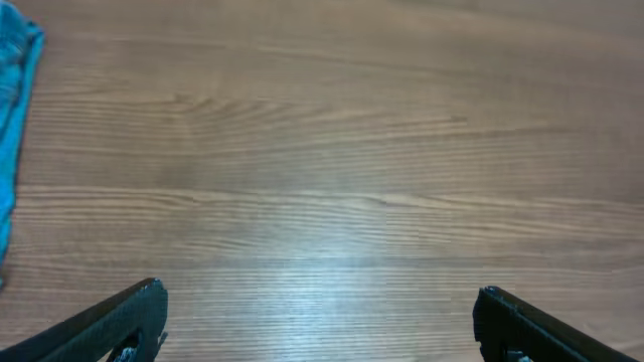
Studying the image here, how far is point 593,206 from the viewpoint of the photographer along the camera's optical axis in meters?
0.416

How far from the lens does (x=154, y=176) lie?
32.6cm

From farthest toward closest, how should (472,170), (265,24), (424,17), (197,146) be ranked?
(424,17) → (265,24) → (472,170) → (197,146)

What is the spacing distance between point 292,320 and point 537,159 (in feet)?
1.255

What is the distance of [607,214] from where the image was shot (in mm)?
414

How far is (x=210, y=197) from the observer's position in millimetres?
327

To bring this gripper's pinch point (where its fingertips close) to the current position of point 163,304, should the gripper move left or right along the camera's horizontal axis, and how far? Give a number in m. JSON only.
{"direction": "left", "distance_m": 0.046}

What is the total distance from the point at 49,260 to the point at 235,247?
153mm

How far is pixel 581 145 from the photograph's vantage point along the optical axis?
467 millimetres

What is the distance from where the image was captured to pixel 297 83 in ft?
1.380

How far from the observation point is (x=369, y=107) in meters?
0.425

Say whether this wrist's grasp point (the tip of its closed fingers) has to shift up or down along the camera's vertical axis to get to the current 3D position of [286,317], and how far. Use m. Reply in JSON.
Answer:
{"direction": "down", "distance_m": 0.086}

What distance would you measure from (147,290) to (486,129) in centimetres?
46.2

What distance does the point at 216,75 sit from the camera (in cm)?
40.2

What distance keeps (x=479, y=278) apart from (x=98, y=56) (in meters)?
0.499

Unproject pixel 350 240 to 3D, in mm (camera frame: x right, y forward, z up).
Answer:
(28, 333, -60)

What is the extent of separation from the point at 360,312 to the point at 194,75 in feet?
1.078

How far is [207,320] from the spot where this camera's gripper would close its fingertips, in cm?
22.0

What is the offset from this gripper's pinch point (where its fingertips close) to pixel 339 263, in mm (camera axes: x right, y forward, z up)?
(17, 224, -47)

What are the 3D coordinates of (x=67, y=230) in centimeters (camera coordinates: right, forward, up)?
(-22.6, 28.7, -4.4)

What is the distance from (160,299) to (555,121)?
56.7 cm

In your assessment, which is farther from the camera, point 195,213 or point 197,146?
point 197,146

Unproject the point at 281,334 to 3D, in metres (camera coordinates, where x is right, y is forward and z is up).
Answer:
(-0.036, 0.280, -0.131)

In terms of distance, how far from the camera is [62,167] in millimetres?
313

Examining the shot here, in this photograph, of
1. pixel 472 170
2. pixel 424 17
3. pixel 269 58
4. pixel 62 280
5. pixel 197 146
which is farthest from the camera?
pixel 424 17

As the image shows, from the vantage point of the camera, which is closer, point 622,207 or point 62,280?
point 62,280

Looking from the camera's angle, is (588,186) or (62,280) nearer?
(62,280)
